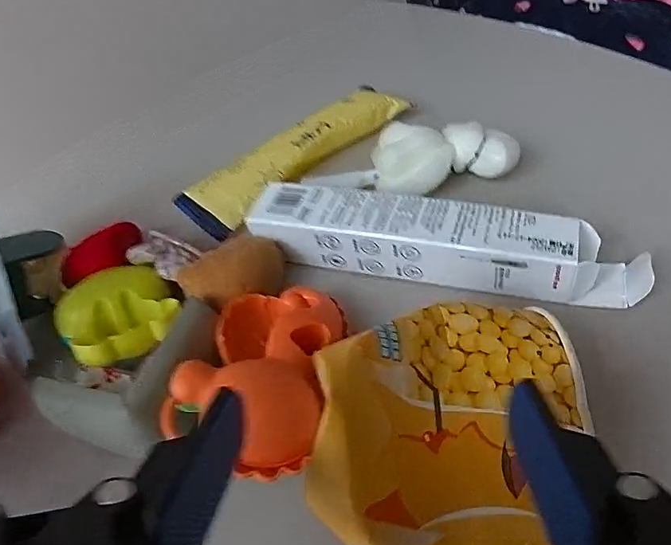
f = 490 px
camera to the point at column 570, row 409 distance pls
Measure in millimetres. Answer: It's roughly 129 millimetres from the lens.
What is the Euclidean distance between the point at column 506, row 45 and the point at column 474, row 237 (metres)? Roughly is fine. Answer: That's roughly 0.28 metres.
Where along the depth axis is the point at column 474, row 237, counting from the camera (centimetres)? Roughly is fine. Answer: Somewhere near 18 centimetres.
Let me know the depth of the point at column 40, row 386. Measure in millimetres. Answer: Roughly 158 millimetres from the viewpoint.
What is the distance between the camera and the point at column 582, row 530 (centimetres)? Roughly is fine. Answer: About 6 centimetres.
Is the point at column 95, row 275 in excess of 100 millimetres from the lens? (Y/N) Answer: Y
